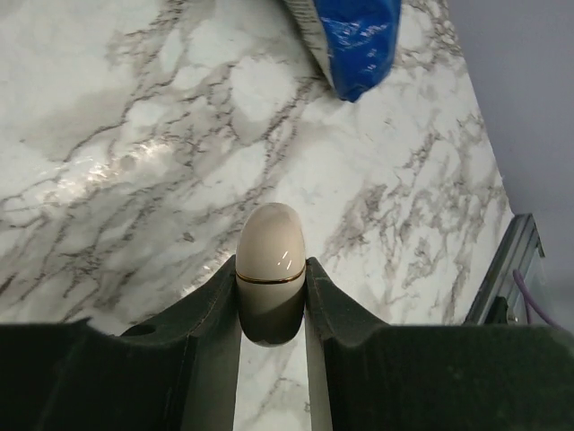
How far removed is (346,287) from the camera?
287 millimetres

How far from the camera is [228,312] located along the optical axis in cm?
10.0

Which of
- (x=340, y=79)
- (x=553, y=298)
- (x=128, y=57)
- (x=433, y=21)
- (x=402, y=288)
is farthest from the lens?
(x=553, y=298)

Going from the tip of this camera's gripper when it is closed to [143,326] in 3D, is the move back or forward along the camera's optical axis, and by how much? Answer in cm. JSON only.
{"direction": "back", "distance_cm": 7.2}

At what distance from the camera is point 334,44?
24.2 cm

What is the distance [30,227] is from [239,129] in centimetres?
12.9

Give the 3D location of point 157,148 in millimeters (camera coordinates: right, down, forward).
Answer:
(-74, -40, 195)

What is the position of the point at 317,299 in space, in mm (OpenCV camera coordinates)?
(8, 22, 96)

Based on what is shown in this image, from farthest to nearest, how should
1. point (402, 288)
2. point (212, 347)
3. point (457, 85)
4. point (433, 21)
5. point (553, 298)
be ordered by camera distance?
point (553, 298) → point (457, 85) → point (433, 21) → point (402, 288) → point (212, 347)

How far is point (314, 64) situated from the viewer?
287mm

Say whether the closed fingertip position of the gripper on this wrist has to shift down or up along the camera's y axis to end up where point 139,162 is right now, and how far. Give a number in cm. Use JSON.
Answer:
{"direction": "up", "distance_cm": 5.0}

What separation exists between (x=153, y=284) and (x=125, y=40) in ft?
0.43

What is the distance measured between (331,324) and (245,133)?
18.1 cm

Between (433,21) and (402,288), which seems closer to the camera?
(402,288)

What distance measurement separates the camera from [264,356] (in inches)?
8.99

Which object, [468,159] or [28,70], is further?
[468,159]

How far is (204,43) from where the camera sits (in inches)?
8.70

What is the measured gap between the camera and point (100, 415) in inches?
1.62

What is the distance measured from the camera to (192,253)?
203mm

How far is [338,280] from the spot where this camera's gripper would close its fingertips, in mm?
144

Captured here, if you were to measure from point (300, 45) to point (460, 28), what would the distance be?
376 mm

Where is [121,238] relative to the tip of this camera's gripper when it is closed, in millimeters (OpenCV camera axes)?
(-79, -9, 29)

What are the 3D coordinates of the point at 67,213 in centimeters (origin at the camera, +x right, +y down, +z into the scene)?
(-10.4, -0.3, 16.4)

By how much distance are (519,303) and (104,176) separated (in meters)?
0.60

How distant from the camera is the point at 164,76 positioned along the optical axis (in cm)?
20.1

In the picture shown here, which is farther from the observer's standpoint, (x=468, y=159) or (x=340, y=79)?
(x=468, y=159)
